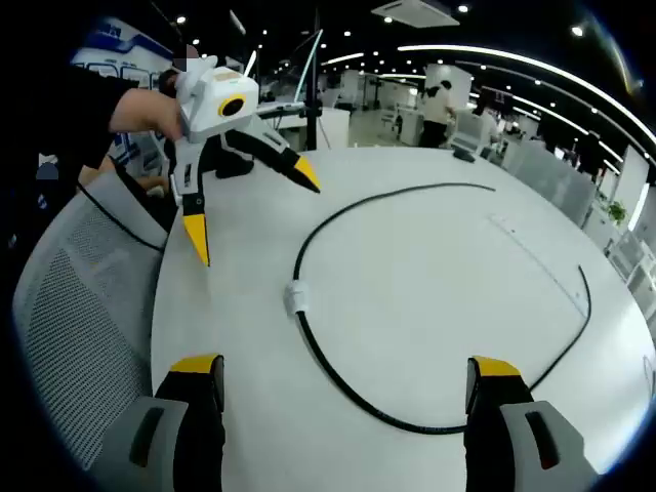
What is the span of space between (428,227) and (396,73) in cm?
615.5

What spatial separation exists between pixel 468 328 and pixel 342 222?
0.217m

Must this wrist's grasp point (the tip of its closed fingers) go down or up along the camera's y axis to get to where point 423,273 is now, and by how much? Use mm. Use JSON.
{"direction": "up", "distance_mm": 39}

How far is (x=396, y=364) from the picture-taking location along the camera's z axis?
0.531 feet

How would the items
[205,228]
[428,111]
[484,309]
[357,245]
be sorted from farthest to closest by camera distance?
[428,111] > [357,245] > [484,309] > [205,228]

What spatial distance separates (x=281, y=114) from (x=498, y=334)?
2.140 feet

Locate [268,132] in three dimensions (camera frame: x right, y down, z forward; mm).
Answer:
(-78, -139, 212)

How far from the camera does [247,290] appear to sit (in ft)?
0.700

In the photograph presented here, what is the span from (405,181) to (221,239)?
0.384 metres

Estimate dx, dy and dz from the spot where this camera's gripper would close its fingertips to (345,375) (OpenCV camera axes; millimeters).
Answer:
(4, 36, 29)

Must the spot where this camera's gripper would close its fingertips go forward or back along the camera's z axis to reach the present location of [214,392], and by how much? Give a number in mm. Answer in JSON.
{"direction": "back", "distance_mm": 58}

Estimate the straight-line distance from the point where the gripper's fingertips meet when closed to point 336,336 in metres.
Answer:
0.057

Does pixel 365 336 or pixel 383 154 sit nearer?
pixel 365 336

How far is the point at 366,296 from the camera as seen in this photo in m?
0.215

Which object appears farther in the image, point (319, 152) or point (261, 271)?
point (319, 152)

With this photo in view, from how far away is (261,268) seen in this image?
0.784ft

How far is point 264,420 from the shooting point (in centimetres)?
12.1

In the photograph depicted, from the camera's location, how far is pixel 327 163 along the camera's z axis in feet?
1.660

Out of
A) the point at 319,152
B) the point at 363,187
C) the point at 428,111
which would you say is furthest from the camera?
the point at 428,111

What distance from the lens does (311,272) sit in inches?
9.37

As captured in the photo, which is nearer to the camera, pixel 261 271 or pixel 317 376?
pixel 317 376

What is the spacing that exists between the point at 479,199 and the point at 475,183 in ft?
0.394

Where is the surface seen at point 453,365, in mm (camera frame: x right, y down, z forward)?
(106, 101, 157)

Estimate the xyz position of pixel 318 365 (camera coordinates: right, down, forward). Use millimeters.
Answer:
(-15, 91, 160)

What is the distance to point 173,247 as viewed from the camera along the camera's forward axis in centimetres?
25.7

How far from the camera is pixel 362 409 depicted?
13.3 cm

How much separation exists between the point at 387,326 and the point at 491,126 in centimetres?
316.9
